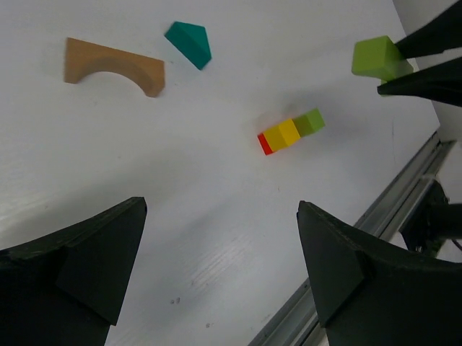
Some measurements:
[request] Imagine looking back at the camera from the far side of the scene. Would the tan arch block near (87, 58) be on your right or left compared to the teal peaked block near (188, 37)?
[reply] Right
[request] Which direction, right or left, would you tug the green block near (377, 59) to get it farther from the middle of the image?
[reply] Right
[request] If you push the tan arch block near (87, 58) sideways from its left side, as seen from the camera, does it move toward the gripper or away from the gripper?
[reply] Toward the gripper
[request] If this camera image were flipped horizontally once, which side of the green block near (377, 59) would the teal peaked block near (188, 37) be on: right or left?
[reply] Right
